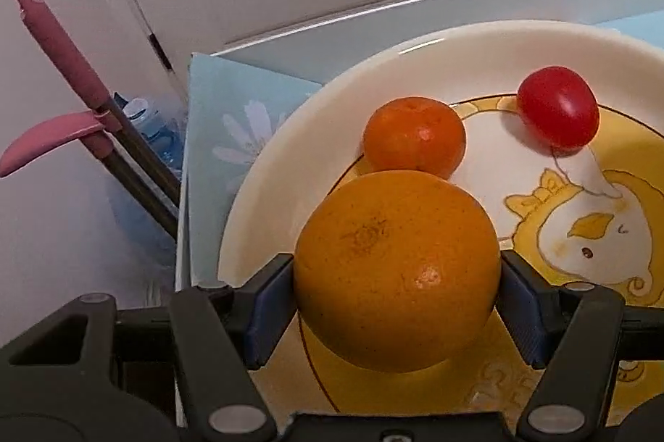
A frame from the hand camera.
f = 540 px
<question>The gripper's maximum opening is 20 millimetres. Is the small orange seen at 398,259 narrow enough to go between the fingers?</question>
<answer>nope</answer>
<question>To get to the small orange seen at 398,259 in this view, which way must the plate seen at 620,213 slide, left or right?</question>
<answer>left</answer>
<question>If the small orange seen at 398,259 were pushed to the plate seen at 620,213, would it move closer to the viewer or farther from the viewer?</question>
<answer>farther</answer>
